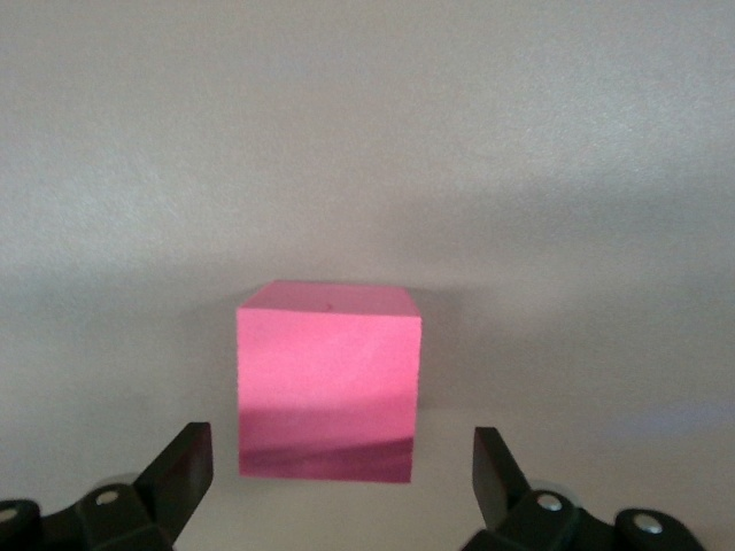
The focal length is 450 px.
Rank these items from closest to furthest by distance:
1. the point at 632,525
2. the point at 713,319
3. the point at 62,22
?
the point at 632,525 → the point at 62,22 → the point at 713,319

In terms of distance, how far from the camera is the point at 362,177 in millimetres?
193

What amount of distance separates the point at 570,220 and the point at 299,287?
0.401ft

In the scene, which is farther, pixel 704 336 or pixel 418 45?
pixel 704 336

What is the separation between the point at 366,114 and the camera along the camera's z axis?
7.44 inches

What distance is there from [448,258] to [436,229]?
0.56 inches

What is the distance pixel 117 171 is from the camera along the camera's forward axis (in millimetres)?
192

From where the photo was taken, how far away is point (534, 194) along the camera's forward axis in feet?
0.639

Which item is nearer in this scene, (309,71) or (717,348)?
(309,71)

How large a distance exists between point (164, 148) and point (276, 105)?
52mm

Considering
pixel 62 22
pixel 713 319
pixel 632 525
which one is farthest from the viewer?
pixel 713 319

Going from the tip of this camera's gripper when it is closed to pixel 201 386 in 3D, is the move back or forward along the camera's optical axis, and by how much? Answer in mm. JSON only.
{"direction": "forward", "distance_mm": 43}

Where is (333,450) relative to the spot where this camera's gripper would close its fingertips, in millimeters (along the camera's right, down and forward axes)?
(-2, -5, -15)

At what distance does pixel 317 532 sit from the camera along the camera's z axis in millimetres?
220

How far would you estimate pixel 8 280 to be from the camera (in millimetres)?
199

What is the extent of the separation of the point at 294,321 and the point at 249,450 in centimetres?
4.7

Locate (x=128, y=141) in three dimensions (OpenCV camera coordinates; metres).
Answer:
(-0.105, -0.060, 0.190)

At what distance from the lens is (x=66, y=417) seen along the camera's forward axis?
0.209 meters

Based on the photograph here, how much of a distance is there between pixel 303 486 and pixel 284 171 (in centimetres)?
14.9

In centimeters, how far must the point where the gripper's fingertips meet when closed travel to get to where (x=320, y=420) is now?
2.4

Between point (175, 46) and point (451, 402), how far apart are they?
19.8 cm

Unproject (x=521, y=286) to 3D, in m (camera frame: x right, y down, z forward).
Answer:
(0.068, 0.003, 0.201)

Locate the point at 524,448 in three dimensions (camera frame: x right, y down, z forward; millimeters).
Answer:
(74, 81, 213)

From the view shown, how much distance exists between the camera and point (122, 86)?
18.6 cm

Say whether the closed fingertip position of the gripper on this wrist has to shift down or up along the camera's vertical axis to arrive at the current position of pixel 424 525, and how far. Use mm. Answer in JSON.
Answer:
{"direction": "down", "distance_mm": 60}

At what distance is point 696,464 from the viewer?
215 millimetres
